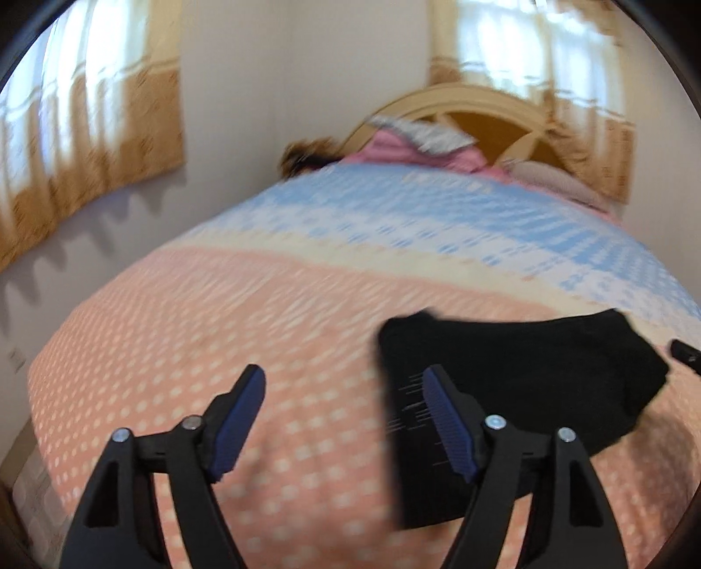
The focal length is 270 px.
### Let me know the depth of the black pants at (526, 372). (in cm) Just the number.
16.7

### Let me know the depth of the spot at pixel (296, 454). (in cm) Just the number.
15.4

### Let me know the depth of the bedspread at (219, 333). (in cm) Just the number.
24.6

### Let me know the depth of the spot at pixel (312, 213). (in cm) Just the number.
53.0

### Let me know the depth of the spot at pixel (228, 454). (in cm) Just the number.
6.9

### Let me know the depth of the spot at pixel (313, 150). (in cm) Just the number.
141.8

